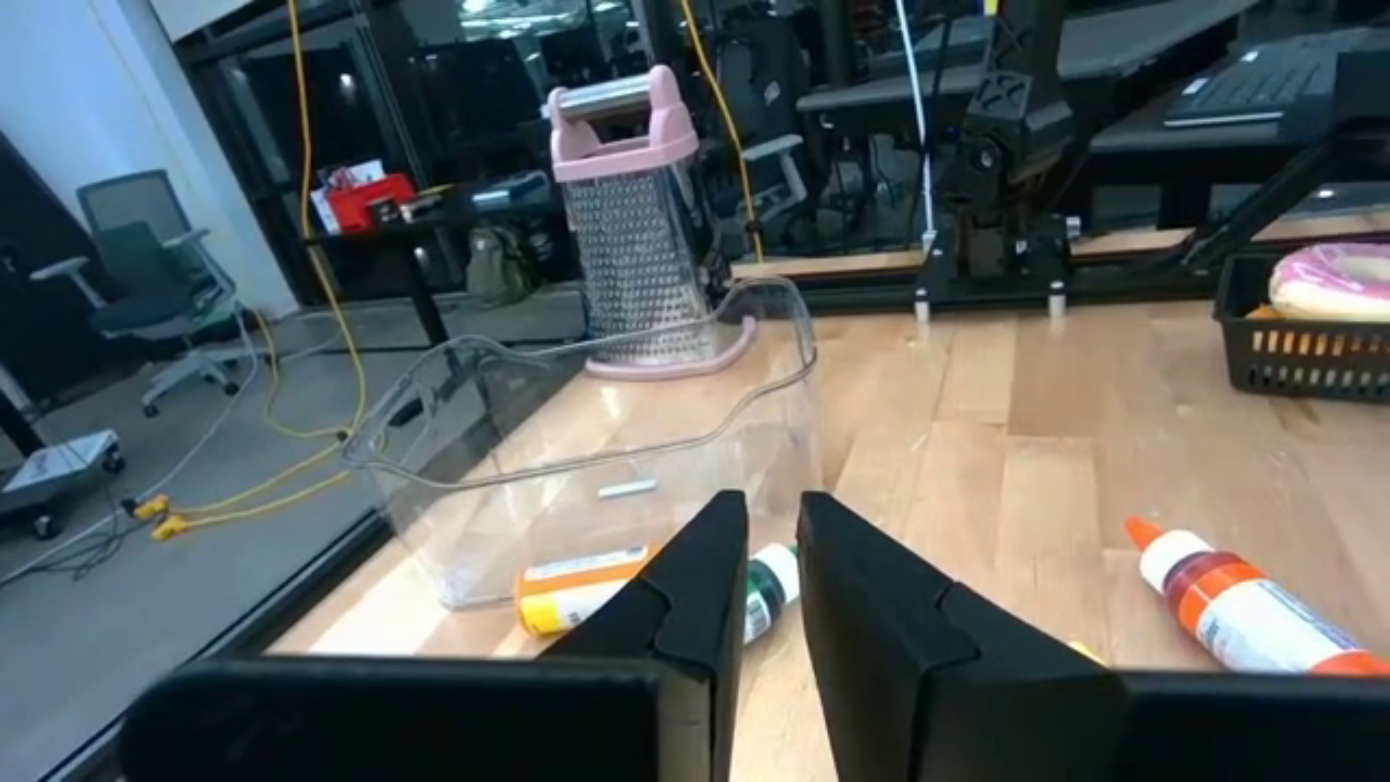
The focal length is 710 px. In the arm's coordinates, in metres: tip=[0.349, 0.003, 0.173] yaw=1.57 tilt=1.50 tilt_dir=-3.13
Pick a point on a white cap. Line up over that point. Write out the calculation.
White cap: at (1176, 544)
Going straight down, the gripper lands: below the image
Error right in the image ~ 0.165 m
Error up in the image ~ 0.148 m
Image right, in the arm's axes = (cos(yaw), sin(yaw)) = (cos(1.57), sin(1.57)) = (0.001, 1.000)
Image up, in the arm's axes = (-sin(yaw), cos(yaw)) = (-1.000, 0.001)
Move = error right * image right + error up * image up = 0.165 * (0.001, 1.000) + 0.148 * (-1.000, 0.001) = (-0.148, 0.165) m
New position = tip + move = (0.349, 0.003) + (-0.148, 0.165) = (0.201, 0.168) m
Distance to move = sqrt((-0.148)**2 + 0.165**2) = 0.222 m
Already lined up (within 0.02 m)? 0.222 >= 0.02, so no
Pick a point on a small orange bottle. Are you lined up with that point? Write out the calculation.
Small orange bottle: at (1256, 628)
Going straight down, the gripper lands: below the image
Error right in the image ~ 0.164 m
Error up in the image ~ 0.100 m
Image right, in the arm's axes = (cos(yaw), sin(yaw)) = (cos(1.57), sin(1.57)) = (0.001, 1.000)
Image up, in the arm's axes = (-sin(yaw), cos(yaw)) = (-1.000, 0.001)
Move = error right * image right + error up * image up = 0.164 * (0.001, 1.000) + 0.100 * (-1.000, 0.001) = (-0.100, 0.164) m
New position = tip + move = (0.349, 0.003) + (-0.100, 0.164) = (0.249, 0.167) m
Distance to move = sqrt((-0.100)**2 + 0.164**2) = 0.192 m
Lined up (within 0.02 m)? 0.192 >= 0.02, so no
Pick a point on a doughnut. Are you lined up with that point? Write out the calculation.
Doughnut: at (1330, 281)
Going straight down, the gripper lands: below the image
Error right in the image ~ 0.317 m
Error up in the image ~ 0.275 m
Image right, in the arm's axes = (cos(yaw), sin(yaw)) = (cos(1.57), sin(1.57)) = (0.001, 1.000)
Image up, in the arm's axes = (-sin(yaw), cos(yaw)) = (-1.000, 0.001)
Move = error right * image right + error up * image up = 0.317 * (0.001, 1.000) + 0.275 * (-1.000, 0.001) = (-0.275, 0.317) m
New position = tip + move = (0.349, 0.003) + (-0.275, 0.317) = (0.074, 0.320) m
Distance to move = sqrt((-0.275)**2 + 0.317**2) = 0.420 m
Lined up (within 0.02 m)? 0.420 >= 0.02, so no
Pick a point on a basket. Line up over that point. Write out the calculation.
Basket: at (567, 478)
Going straight down, the gripper lands: below the image
Error right in the image ~ -0.095 m
Error up in the image ~ 0.208 m
Image right, in the arm's axes = (cos(yaw), sin(yaw)) = (cos(1.57), sin(1.57)) = (0.001, 1.000)
Image up, in the arm's axes = (-sin(yaw), cos(yaw)) = (-1.000, 0.001)
Move = error right * image right + error up * image up = -0.095 * (0.001, 1.000) + 0.208 * (-1.000, 0.001) = (-0.208, -0.095) m
New position = tip + move = (0.349, 0.003) + (-0.208, -0.095) = (0.141, -0.092) m
Distance to move = sqrt((-0.208)**2 + (-0.095)**2) = 0.229 m
Already lined up (within 0.02 m)? 0.229 >= 0.02, so no
